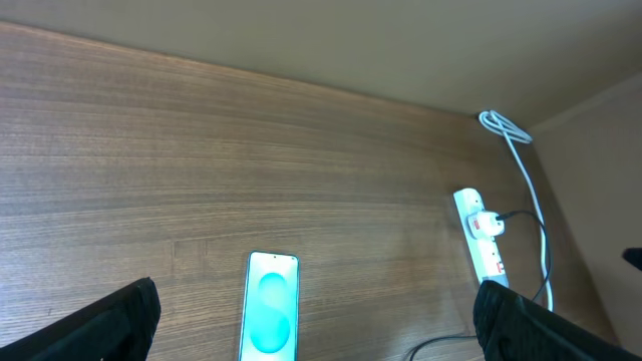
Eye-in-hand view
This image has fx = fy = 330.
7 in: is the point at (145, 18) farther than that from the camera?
yes
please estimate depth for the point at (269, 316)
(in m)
roughly 0.402 m
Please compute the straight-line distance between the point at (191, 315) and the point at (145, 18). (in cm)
roughly 38.2 cm
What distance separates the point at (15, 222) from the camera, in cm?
roughly 32.8 cm
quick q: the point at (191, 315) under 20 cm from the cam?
no
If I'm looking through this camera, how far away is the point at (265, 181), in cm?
roughly 48.0 cm
